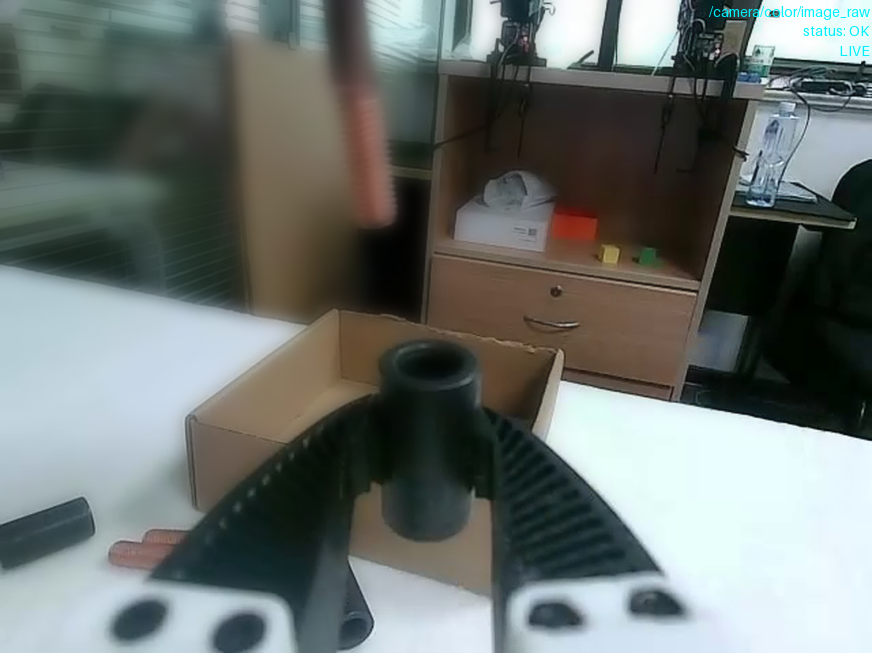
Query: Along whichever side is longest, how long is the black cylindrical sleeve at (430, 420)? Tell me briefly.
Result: 4 centimetres, roughly.
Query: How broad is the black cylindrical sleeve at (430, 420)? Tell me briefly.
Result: The black cylindrical sleeve at (430, 420): about 2 centimetres.
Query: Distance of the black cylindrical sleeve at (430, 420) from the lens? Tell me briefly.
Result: It's 12 centimetres away.
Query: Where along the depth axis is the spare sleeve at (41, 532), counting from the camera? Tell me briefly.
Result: About 25 centimetres from the camera.
